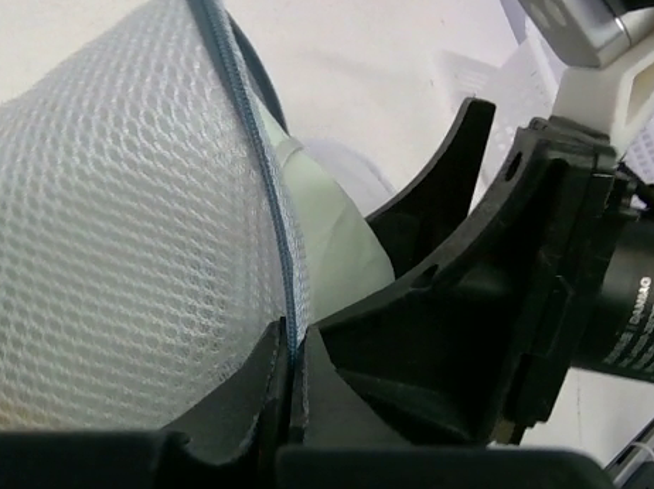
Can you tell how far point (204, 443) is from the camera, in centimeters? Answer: The camera is 7.1 cm from point (204, 443).
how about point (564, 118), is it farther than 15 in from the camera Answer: nope
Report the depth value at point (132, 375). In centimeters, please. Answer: It's roughly 14.1 cm from the lens.
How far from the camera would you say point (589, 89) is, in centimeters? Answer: It's 16.0 cm away.
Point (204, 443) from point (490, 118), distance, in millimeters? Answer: roughly 178 mm
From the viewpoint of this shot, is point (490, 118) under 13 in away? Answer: yep
